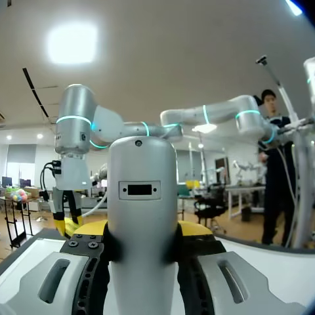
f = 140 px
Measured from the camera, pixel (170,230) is 3.1 inches away.
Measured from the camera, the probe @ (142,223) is 2.9 inches away.
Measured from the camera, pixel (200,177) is 202.3 inches away.
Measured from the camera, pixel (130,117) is 133.4 inches away.
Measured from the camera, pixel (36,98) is 71.2 inches away.
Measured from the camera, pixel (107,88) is 87.0 inches away.
